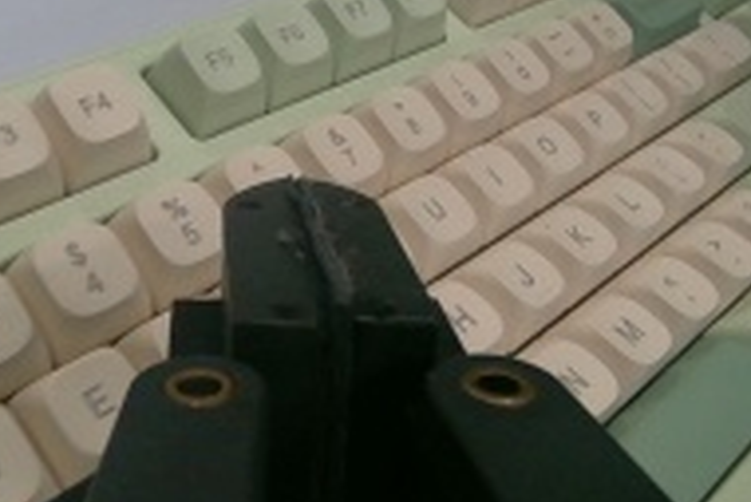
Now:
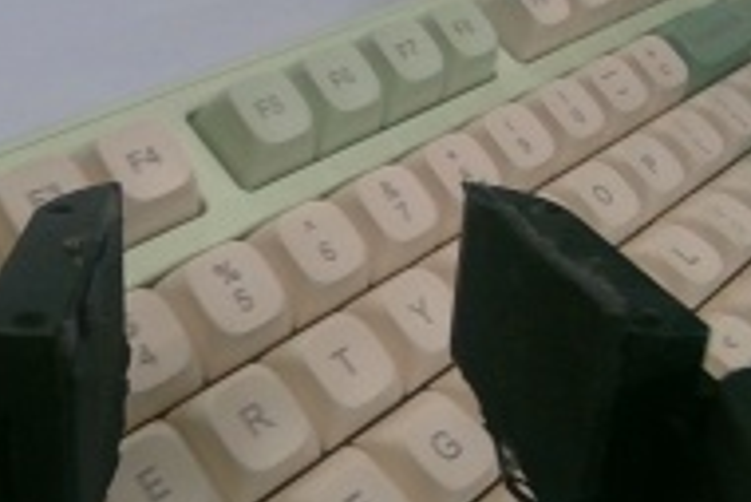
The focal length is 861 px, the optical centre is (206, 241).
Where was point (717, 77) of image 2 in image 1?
[663, 42]
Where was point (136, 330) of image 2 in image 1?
[84, 259]
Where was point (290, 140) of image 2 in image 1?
[240, 90]
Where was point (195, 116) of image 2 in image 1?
[149, 70]
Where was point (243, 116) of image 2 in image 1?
[193, 68]
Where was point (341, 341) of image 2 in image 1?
hidden
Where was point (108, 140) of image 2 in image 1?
[60, 86]
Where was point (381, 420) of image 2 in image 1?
hidden
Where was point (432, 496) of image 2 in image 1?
hidden
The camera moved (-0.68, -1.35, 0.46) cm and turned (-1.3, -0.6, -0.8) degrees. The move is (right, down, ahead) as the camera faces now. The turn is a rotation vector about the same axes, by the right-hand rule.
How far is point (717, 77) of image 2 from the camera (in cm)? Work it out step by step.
Same point in image 1: (663, 42)
Lens distortion: small
With the camera's turn undone = (663, 42) rotated by (1.3, 0.6, 0.8) degrees = (680, 27)
Disparity in y = 27 - 77 = -50 px
Pixels from centre = 27 - 241 = -214 px
Depth = (focal length × move down - pixels from centre × move ahead) / disparity = (861 × (-1.35) - (-214) × 0.46) / (-50) = (-1162.35 - (-98.44)) / (-50) = -1063.91 / (-50) = 21.3 cm
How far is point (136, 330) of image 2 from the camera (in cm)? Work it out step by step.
Same point in image 1: (84, 259)
Lens distortion: small
With the camera's turn undone = (84, 259) rotated by (1.3, 0.6, 0.8) degrees = (93, 238)
Disparity in y = 238 - 330 = -92 px
Pixels from centre = 238 - 241 = -3 px
Depth = (focal length × move down - pixels from centre × move ahead) / disparity = (861 × (-1.35) - (-3) × 0.46) / (-92) = (-1162.35 - (-1.38)) / (-92) = -1160.97 / (-92) = 12.6 cm
